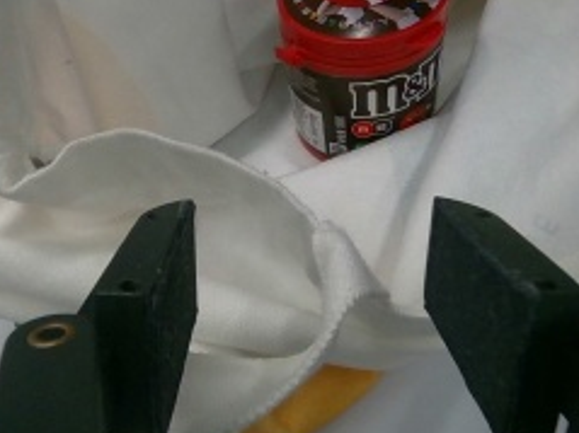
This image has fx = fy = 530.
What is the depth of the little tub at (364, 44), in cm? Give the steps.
True size ≈ 5.9 cm
Opposite edges: (277, 49), (439, 49)
Size in the image = 439 - 277 = 162 px
Depth = focal length × true size / size in the image = 530 × 5.9 / 162 = 19.3 cm
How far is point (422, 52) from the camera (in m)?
0.187
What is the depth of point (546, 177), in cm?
19.2
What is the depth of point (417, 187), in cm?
19.4
